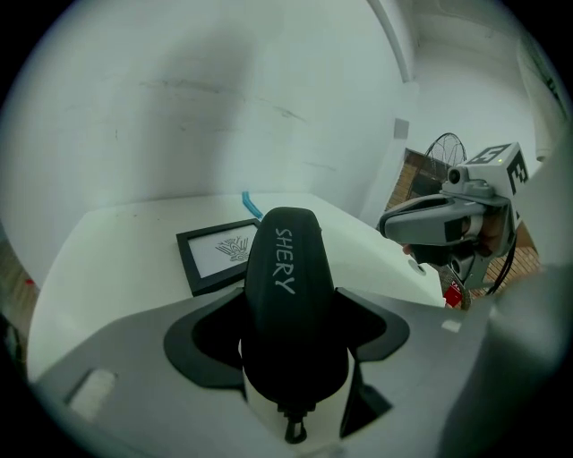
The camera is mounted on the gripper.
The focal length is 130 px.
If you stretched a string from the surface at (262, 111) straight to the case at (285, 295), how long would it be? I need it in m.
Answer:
Approximately 0.429 m.
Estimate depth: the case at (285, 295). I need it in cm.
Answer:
Looks like 9.2 cm.
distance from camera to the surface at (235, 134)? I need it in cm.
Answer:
The surface at (235, 134) sits about 29.4 cm away.
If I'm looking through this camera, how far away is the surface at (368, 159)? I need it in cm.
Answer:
Looks like 85.2 cm.
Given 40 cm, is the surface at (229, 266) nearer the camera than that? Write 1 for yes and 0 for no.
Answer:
1
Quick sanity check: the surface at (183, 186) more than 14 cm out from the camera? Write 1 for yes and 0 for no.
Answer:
1
